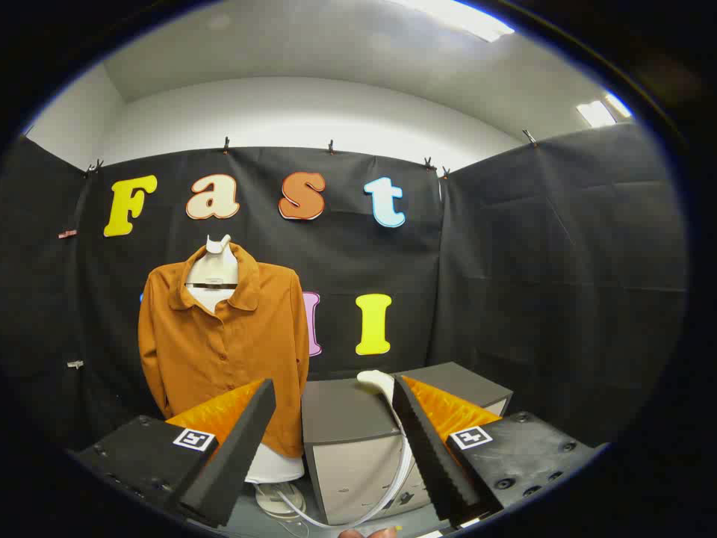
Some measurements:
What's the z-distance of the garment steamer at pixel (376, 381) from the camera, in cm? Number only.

60

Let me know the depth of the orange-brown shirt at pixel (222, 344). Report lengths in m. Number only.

0.48

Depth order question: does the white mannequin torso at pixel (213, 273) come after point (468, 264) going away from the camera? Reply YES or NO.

NO

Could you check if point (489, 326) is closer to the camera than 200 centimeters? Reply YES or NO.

YES

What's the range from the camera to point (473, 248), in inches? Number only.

45

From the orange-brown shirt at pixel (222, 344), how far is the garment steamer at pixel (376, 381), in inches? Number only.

16

